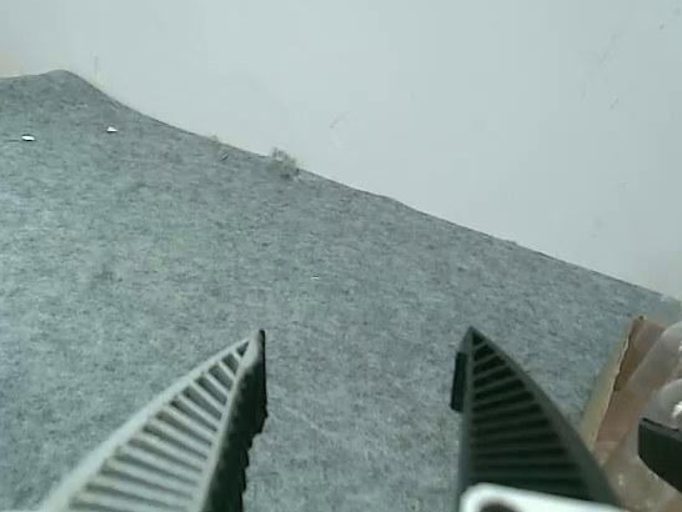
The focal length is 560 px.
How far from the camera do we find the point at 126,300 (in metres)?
0.335

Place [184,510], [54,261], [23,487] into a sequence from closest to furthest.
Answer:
[184,510] < [23,487] < [54,261]

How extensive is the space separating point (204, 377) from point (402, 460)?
0.205 meters

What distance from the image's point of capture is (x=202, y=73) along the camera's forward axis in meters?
0.561

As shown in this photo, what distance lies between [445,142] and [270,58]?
0.599 ft

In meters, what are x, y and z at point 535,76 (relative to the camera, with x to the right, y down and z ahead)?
(0.153, -0.142, 0.450)

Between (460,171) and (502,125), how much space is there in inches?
2.20

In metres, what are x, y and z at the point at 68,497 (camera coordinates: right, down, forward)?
(-0.039, 0.034, 0.079)

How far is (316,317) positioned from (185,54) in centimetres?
34.2

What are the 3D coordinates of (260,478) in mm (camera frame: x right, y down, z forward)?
(-37, 101, 256)

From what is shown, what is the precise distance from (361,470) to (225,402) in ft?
0.636

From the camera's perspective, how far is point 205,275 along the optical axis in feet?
1.208

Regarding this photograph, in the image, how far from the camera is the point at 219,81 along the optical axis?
55.9cm

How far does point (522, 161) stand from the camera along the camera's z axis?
0.486m

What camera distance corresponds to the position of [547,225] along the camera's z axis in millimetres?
505

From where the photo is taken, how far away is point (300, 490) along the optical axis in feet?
0.848

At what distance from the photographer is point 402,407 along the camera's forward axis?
1.038 feet

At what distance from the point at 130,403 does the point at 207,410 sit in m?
0.201

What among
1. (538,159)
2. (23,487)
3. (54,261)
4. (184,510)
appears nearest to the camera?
(184,510)

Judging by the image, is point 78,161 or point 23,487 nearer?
point 23,487

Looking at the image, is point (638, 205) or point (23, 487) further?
point (638, 205)

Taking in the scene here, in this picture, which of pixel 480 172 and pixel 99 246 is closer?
pixel 99 246

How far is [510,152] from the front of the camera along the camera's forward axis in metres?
0.488
